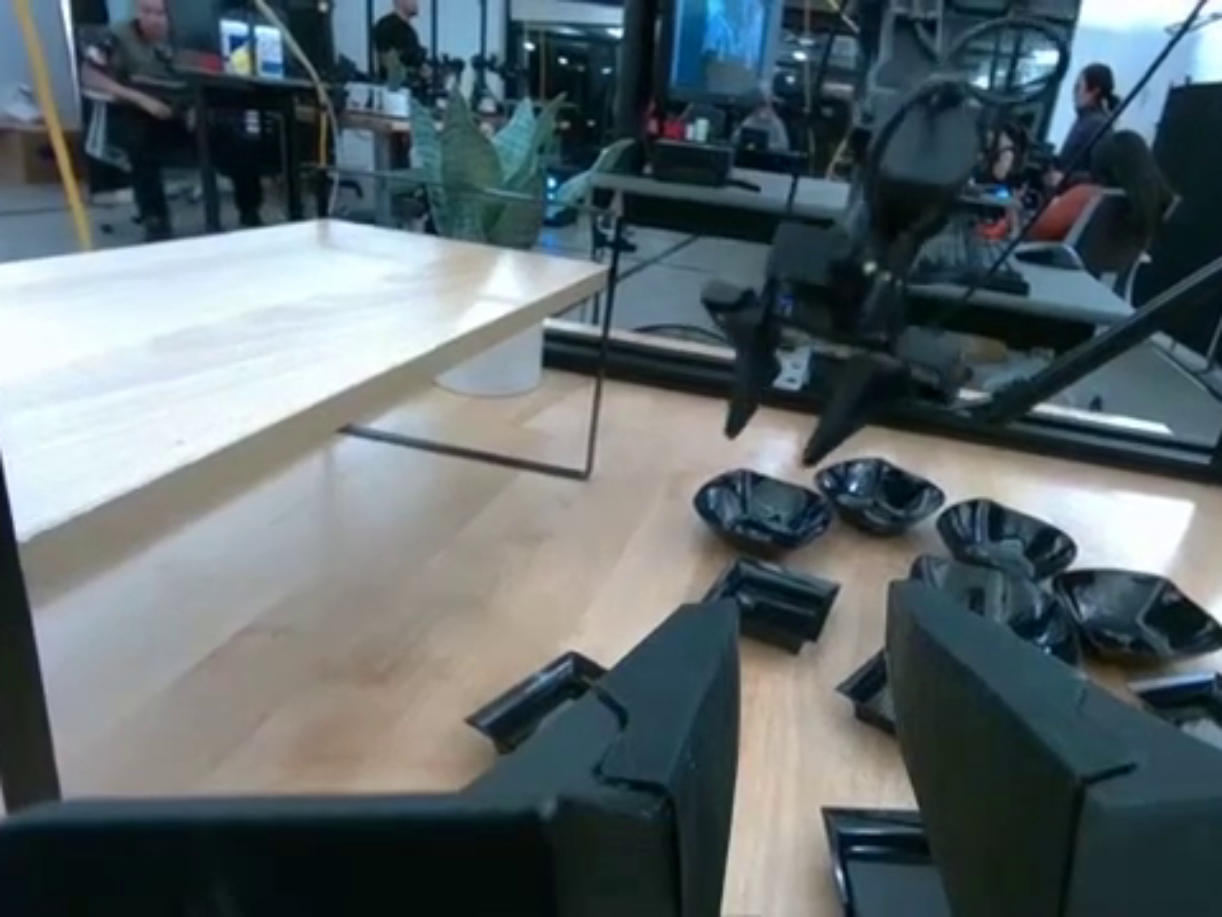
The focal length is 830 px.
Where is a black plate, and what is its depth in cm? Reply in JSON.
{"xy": [767, 518], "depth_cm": 51.5}
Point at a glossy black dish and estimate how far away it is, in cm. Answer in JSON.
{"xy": [1197, 701], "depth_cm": 40.1}
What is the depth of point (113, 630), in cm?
37.3
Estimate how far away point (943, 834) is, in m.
0.09
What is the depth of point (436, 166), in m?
0.60
